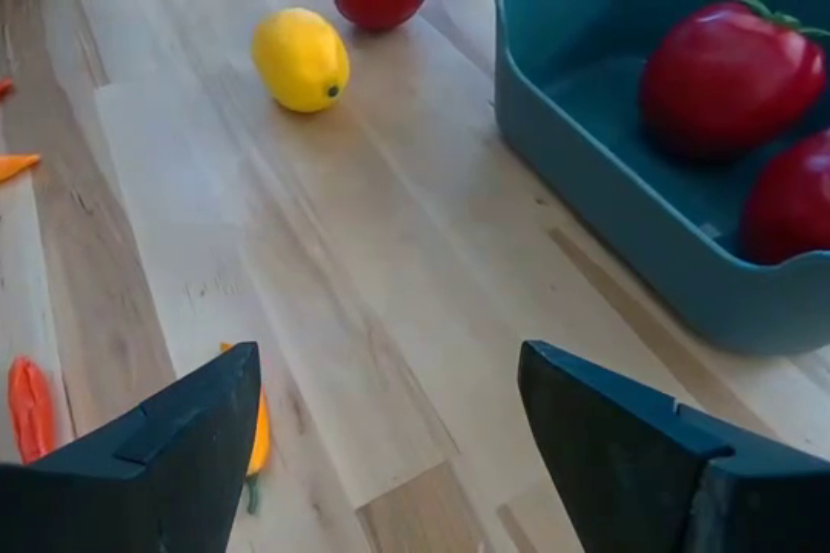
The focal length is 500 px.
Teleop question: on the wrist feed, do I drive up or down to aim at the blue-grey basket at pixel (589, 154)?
up
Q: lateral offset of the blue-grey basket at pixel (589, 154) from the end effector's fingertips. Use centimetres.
8.6 right
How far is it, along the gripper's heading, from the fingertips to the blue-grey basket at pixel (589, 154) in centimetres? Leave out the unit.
11.2
